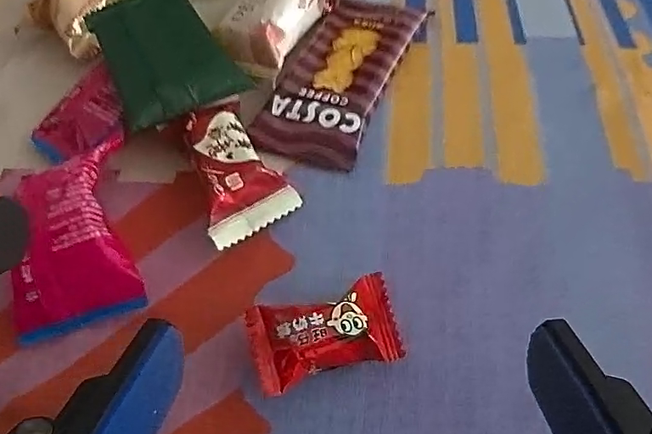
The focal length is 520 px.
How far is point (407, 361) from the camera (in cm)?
14.4
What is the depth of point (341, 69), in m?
0.20
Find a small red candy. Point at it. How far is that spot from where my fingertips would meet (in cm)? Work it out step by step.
Where the fingertips would meet: pixel (360, 322), depth ~ 12.9 cm
Small red candy: pixel (328, 333), depth ~ 13.6 cm
Ahead = object depth - fingertip depth = 13.6 - 12.9 = 0.7 cm
Right of the fingertips ~ -0.8 cm
Down from the fingertips ~ 0.5 cm
Total distance = sqrt(ahead**2 + right**2 + down**2) = sqrt(0.7**2 + (-0.8)**2 + 0.5**2) = 1.2 cm
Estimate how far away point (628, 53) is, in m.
0.21
